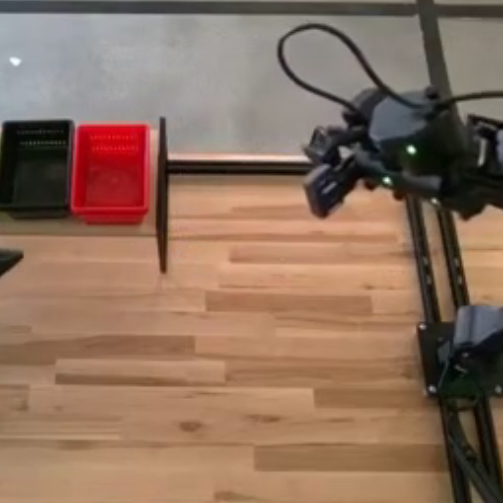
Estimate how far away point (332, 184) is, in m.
0.682
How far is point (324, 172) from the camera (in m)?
0.679
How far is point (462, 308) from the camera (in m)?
0.931
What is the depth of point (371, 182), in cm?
70.3
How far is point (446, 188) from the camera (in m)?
0.618
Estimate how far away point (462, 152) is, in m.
0.589
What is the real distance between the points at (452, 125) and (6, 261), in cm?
57.2
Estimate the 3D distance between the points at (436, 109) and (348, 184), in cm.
16.2
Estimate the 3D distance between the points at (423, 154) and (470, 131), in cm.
5.9
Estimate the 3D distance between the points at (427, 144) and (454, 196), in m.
0.078
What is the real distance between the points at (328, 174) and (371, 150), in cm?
5.1
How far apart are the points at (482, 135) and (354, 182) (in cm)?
15.5
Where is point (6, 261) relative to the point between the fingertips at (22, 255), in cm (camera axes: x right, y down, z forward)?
-1.8, 0.8, -1.4
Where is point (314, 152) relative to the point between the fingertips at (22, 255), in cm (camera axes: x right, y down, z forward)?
37.6, -12.0, -12.4
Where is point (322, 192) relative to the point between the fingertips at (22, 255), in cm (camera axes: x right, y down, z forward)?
36.8, -6.5, -19.5
